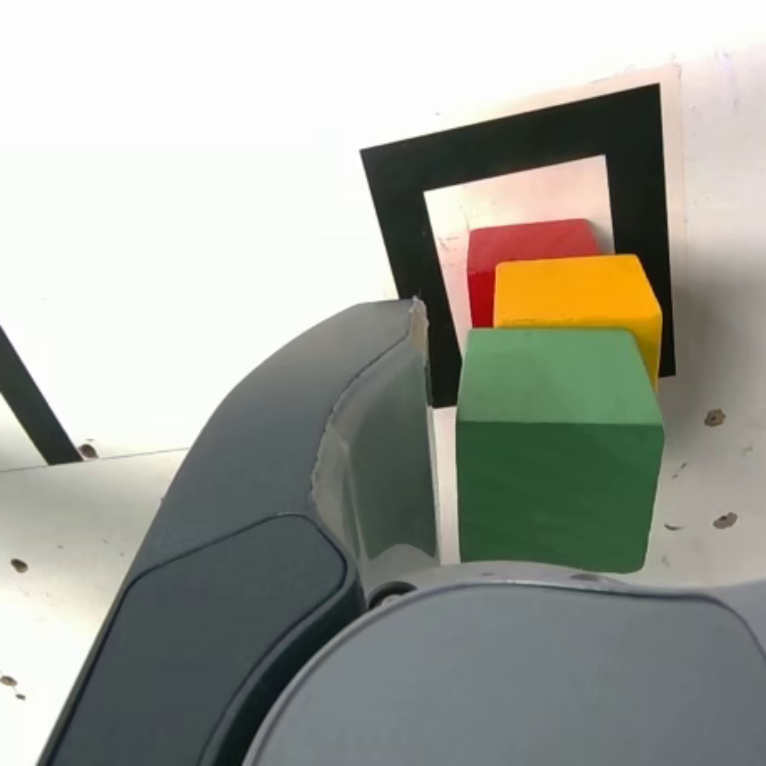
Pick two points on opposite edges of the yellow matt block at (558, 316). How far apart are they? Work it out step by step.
Actual span ≈ 4.1 cm
Edge pixels: (494, 313), (662, 323)
Apparent span = sqrt((662 - 494)^2 + (323 - 313)^2) = 168 px
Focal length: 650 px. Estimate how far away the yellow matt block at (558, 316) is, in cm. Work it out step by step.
Depth = focal length * actual span / apparent span = 650 * 4.1 / 168 = 15.9 cm
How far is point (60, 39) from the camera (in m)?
0.213
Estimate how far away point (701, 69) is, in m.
0.197
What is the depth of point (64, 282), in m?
0.259
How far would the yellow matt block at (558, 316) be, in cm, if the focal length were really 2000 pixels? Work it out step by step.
Depth = focal length * actual span / apparent span = 2000 * 4.1 / 168 = 48.8 cm
